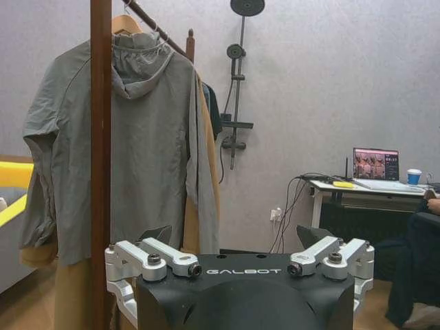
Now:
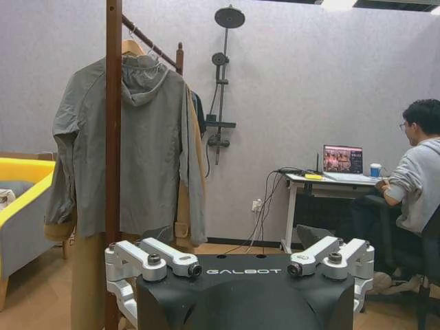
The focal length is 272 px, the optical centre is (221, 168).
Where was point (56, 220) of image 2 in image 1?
[33, 242]
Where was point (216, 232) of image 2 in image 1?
[229, 243]
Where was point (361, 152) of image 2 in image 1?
[397, 156]
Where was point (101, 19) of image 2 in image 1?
hidden
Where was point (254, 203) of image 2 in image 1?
[273, 213]
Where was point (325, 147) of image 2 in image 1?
[355, 150]
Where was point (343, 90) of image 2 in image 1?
[375, 85]
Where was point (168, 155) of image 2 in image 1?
[172, 162]
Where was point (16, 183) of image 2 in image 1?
[10, 189]
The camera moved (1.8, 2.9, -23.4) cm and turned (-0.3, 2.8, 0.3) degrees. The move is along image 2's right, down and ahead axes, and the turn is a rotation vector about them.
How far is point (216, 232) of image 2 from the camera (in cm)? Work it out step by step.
In image 1: (229, 243)
Lens distortion: small
Corrected for the turn = (229, 243) rotated by (0.3, -2.8, -0.3) degrees = (216, 241)
Shift in y = 241 - 232 = 9 px, too small to triangulate
Estimated depth ≈ 253.6 cm
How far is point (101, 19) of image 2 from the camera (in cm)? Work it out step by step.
In image 1: hidden, so can't triangulate
Estimated depth ≈ 233.1 cm
